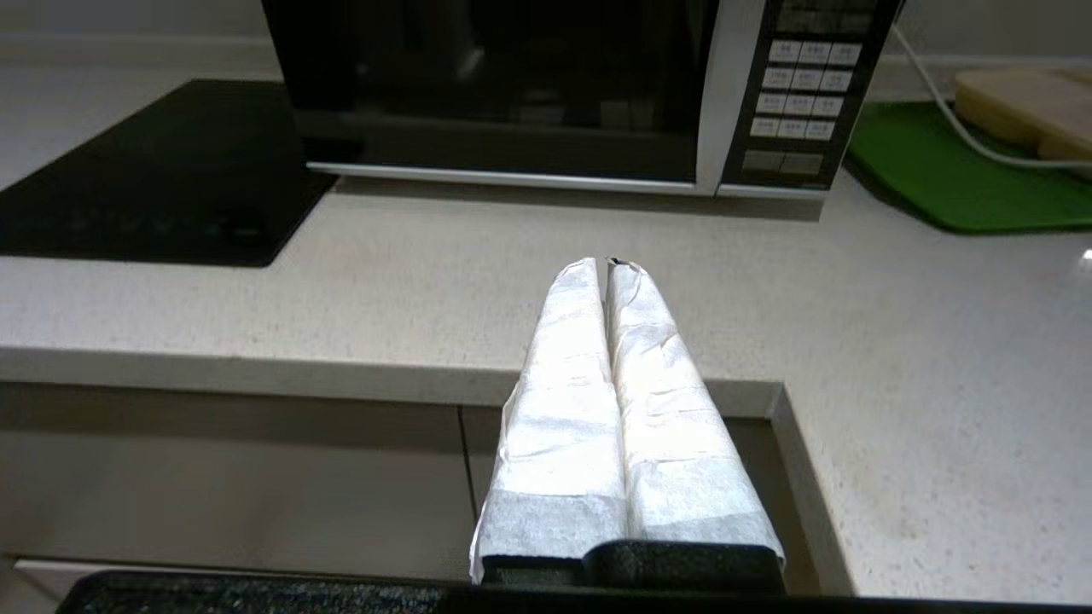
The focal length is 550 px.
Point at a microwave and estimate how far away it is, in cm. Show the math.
Pixel: (661, 96)
Endpoints: (291, 99), (862, 99)
Size in the image = 862 - 291 = 571 px
True size ≈ 48.1 cm
Distance = focal length · true size / size in the image = 550 · 48.1 / 571 = 46.3 cm
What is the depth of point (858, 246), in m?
0.46
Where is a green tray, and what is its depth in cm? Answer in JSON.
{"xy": [979, 197], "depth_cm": 53.7}
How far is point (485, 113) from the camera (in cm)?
47.6
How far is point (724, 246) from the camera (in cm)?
46.5
